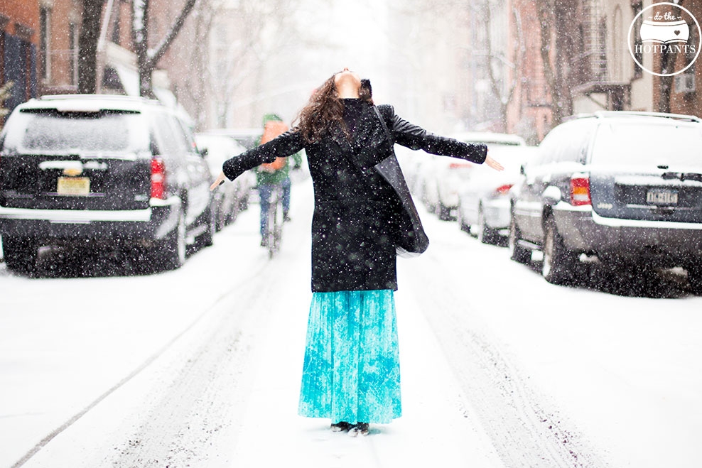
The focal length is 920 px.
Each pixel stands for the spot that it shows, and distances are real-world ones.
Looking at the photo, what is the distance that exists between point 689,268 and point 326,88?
695cm

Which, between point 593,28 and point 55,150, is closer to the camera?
point 55,150

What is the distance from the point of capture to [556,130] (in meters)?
11.9

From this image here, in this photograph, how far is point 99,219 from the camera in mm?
10207

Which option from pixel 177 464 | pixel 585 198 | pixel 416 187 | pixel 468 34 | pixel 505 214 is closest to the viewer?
pixel 177 464

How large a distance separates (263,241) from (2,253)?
135 inches

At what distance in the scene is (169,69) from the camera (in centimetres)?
4625

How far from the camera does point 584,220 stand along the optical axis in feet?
31.6

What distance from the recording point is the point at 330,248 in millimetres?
4515

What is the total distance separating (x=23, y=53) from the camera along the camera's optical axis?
2493 centimetres

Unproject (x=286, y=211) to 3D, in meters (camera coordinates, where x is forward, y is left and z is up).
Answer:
(13.90, 0.97, 0.34)

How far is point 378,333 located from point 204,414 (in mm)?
1194

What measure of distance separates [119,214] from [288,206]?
3976 mm

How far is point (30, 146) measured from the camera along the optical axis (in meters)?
10.2

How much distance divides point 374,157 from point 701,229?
6.04m

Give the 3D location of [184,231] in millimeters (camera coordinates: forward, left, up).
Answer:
(11606, 2103, 36)

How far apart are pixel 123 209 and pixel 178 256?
1.22 m

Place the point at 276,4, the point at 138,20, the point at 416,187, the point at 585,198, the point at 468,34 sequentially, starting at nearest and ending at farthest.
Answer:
the point at 585,198 → the point at 138,20 → the point at 416,187 → the point at 276,4 → the point at 468,34

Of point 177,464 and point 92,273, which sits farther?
point 92,273

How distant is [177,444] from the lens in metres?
4.47

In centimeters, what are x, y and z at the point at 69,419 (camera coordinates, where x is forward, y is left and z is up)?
(488, 150, -98)

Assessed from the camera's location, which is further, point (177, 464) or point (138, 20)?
point (138, 20)

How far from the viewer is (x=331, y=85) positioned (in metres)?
4.38
